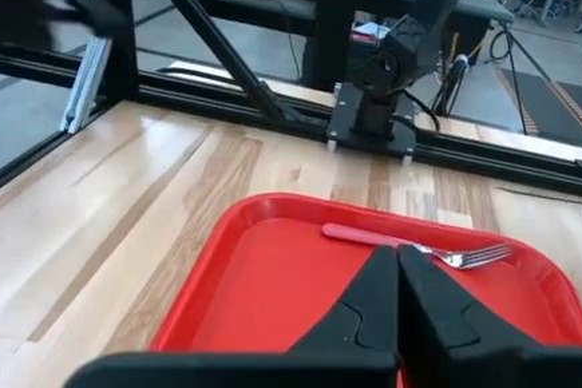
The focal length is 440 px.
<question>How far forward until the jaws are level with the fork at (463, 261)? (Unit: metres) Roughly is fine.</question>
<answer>about 0.30 m</answer>
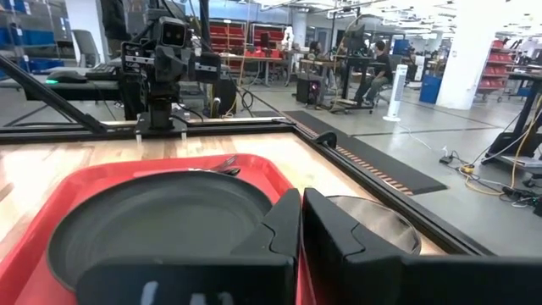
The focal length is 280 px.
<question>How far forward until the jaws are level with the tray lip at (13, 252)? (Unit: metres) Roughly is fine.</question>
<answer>about 0.12 m</answer>
